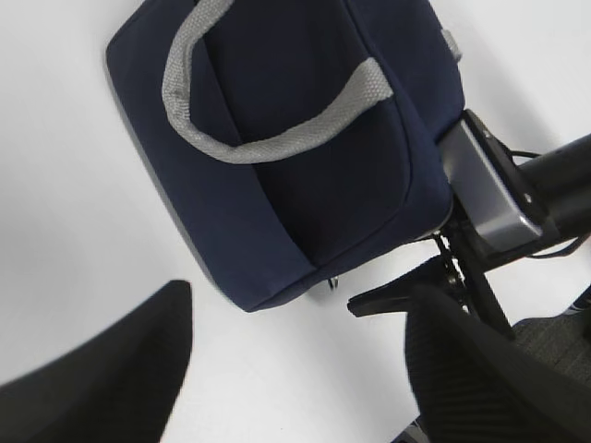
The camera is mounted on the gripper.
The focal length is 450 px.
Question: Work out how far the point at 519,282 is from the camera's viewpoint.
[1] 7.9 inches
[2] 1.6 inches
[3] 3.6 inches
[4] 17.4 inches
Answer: 4

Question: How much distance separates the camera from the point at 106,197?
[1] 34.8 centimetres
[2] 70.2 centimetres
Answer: 1

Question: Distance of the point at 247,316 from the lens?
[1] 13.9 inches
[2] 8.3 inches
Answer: 1

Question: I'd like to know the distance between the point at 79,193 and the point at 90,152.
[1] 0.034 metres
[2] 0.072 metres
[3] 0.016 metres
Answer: 1

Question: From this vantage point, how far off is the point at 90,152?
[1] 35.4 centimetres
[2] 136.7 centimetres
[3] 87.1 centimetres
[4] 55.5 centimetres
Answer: 1

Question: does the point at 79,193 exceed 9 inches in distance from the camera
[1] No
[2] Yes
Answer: 2

